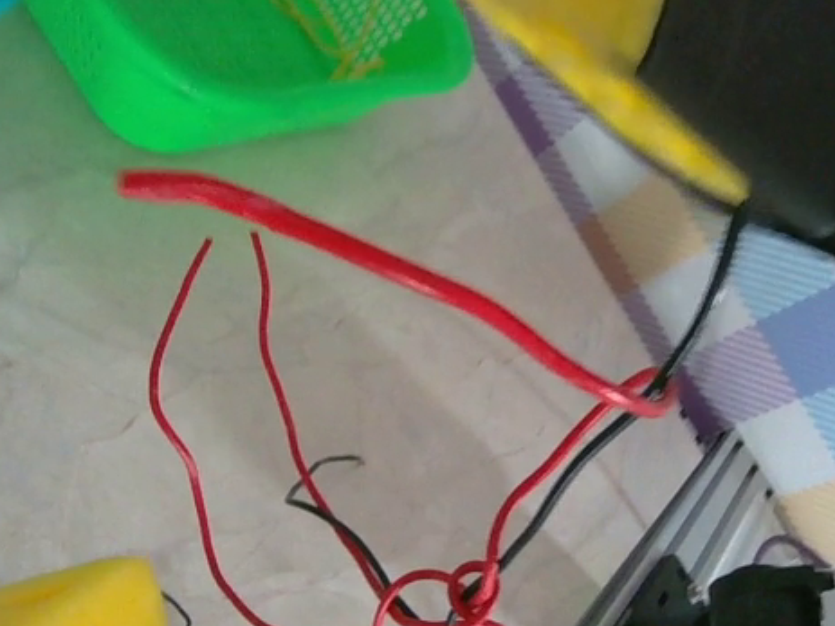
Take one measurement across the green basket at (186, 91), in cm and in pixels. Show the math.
Physical size ≈ 25.2 cm
Edges: (38, 21), (464, 21)
Size in the image = 464 - 38 = 426 px
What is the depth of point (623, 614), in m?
0.494
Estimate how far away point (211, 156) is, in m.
0.417
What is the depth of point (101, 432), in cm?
31.3
